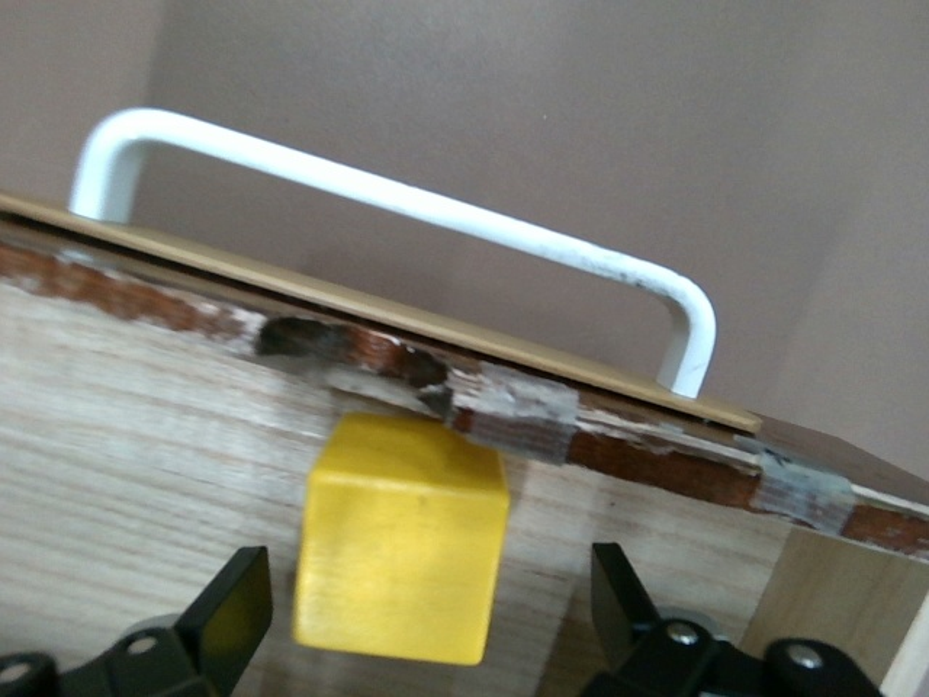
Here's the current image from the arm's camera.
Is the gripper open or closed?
The gripper is open.
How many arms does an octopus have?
An octopus has eight arms.
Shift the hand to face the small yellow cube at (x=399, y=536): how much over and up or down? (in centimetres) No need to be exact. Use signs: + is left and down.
1, -2
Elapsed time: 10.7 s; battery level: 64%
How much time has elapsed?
The elapsed time is 10.7 s.
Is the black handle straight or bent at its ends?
The handle is white, not black, and it is bent at its ends.
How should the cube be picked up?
Grip it by opposite sides.
